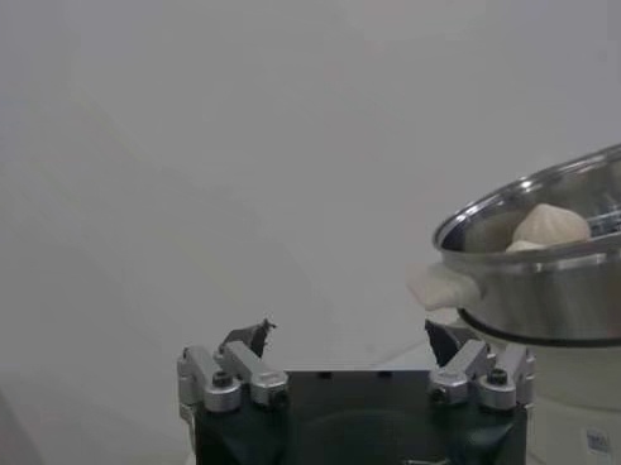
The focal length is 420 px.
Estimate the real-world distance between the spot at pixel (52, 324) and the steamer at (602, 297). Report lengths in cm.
71.9
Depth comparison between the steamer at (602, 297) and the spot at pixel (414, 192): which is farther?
spot at pixel (414, 192)
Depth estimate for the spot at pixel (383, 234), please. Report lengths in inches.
26.6
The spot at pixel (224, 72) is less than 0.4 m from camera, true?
Nope.
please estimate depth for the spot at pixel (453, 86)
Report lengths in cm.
64.7
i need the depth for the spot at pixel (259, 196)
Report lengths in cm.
65.2
